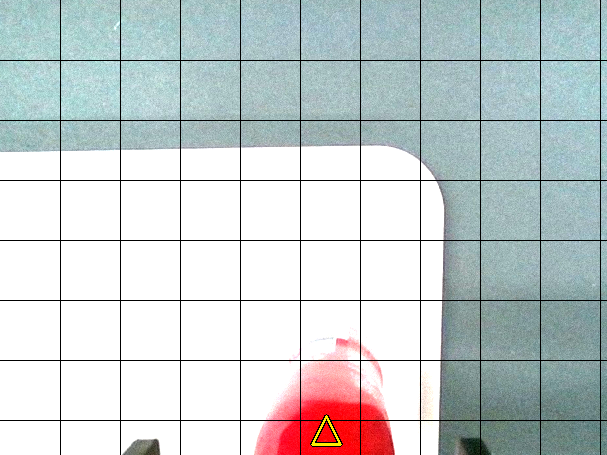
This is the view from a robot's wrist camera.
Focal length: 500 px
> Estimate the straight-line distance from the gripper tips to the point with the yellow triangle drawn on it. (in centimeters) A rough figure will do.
roughly 1 cm
